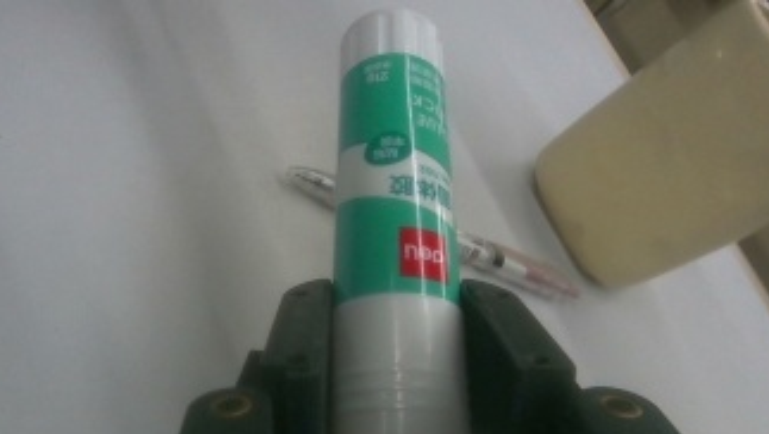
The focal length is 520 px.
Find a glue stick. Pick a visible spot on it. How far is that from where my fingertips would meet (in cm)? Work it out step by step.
Where the fingertips would meet: at (389, 326), depth ≈ 11.2 cm
Glue stick: at (401, 411), depth ≈ 7.4 cm
Ahead = object depth − fingertip depth = 7.4 − 11.2 = -3.8 cm
Right of the fingertips ≈ -0.1 cm
Down from the fingertips ≈ 0.9 cm
Straight-line distance = √(ahead² + right² + down²) = √((-3.8)² + (-0.1)² + 0.9²) = 3.9 cm
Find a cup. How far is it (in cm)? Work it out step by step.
Location: (713, 149)
Edges: (634, 79), (751, 229)
Span in pixels = √((751 − 634)² + (229 − 79)²) = 190 px
Real span ≈ 7.8 cm
Depth = focal length × real span / span in pixels = 520 × 7.8 / 190 = 21.3 cm
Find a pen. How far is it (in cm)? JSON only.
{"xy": [496, 258], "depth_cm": 21.4}
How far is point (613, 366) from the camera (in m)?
0.245
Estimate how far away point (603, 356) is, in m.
0.244
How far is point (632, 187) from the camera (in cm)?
22.8
